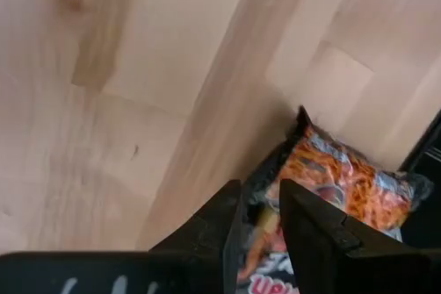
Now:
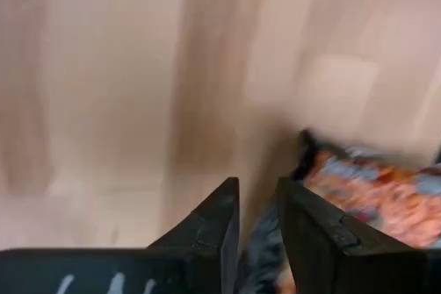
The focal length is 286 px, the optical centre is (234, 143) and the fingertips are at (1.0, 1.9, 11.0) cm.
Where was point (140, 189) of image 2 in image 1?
[171, 115]
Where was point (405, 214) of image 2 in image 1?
[366, 200]
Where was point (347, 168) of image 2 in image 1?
[325, 146]
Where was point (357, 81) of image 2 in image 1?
[354, 82]
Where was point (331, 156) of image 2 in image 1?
[314, 133]
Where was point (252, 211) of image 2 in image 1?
[244, 167]
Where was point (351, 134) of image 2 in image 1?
[338, 130]
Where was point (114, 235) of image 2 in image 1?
[136, 149]
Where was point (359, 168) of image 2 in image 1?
[334, 150]
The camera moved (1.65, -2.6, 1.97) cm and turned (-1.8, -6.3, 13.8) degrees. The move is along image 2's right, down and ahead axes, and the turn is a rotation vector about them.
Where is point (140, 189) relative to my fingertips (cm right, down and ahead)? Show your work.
Same point in image 1: (171, 115)
Lens distortion: small
Corrected for the turn = (171, 115) rotated by (1.8, 6.3, -13.8) degrees = (197, 118)
Shift in y = 118 - 189 = -71 px
Pixels from centre = 118 - 143 = -25 px
Depth = (focal length * move down - pixels from centre * move ahead) / shift = (286 * (-2.6) - (-25) * 1.97) / (-71) = (-743.6 - (-49.25)) / (-71) = -694.35 / (-71) = 9.8 cm
Right of the camera = (x - centre x) * depth / focal length = (140 - 234) * 9.8 / 286 = -3.2 cm
Down from the camera = (y - centre y) * depth / focal length = (189 - 143) * 9.8 / 286 = 1.6 cm
Offset = (right, down, depth) - fingertips = (-3.2, 1.6, 9.8) - (1.0, 1.9, 11.0) = (-4.2, -0.3, -1.2) cm
Is that point where the fingertips would close? maybe
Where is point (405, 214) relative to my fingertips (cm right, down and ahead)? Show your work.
Same point in image 1: (366, 200)
Lens distortion: small
Corrected for the turn = (366, 200) rotated by (1.8, 6.3, -13.8) degrees = (415, 155)
Shift in y = 155 - 214 = -59 px
Pixels from centre = 155 - 143 = 12 px
Depth = (focal length * move down - pixels from centre * move ahead) / shift = (286 * (-2.6) - 12 * 1.97) / (-59) = (-743.6 - 23.64) / (-59) = -767.24 / (-59) = 13.0 cm
Right of the camera = (x - centre x) * depth / focal length = (405 - 234) * 13.0 / 286 = 7.8 cm
Down from the camera = (y - centre y) * depth / focal length = (214 - 143) * 13.0 / 286 = 3.2 cm
Offset = (right, down, depth) - fingertips = (7.8, 3.2, 13.0) - (1.0, 1.9, 11.0) = (6.8, 1.3, 2.0) cm
Is that point where the fingertips would close? no
